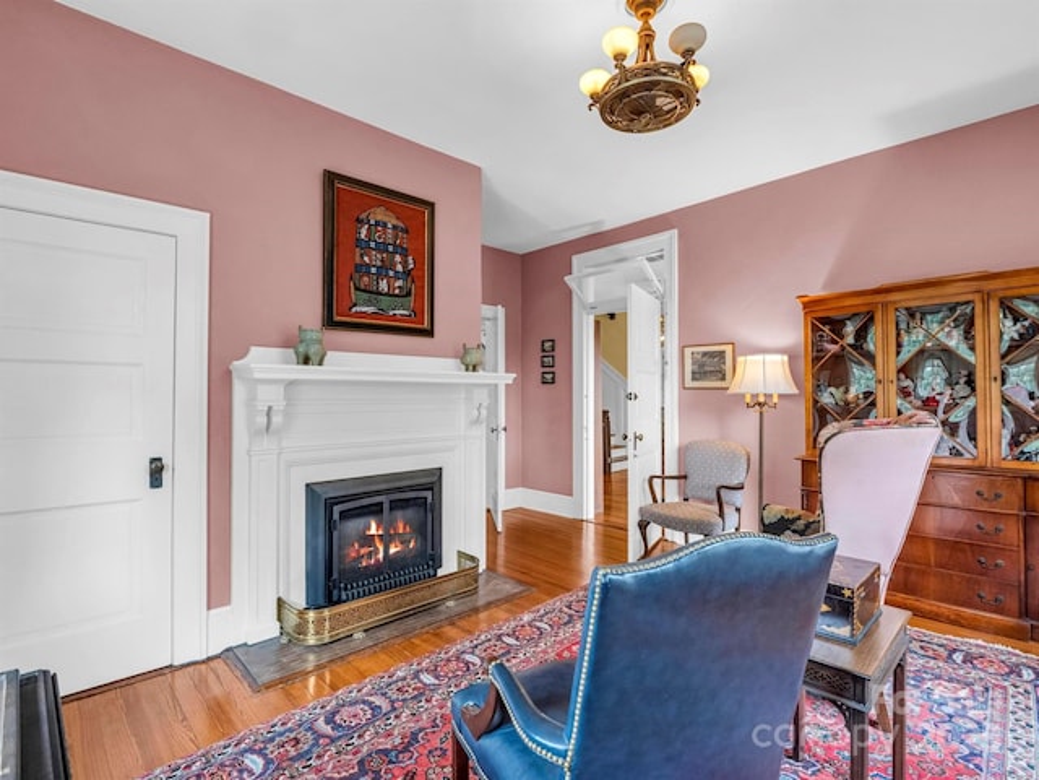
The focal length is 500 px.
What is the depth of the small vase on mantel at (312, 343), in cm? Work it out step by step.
Edges: (310, 327), (310, 365)
Real size: about 19.6 cm
Apparent size = 365 - 327 = 38 px
Distance from the camera = focal length * real size / apparent size = 500 * 19.6 / 38 = 257.9 cm
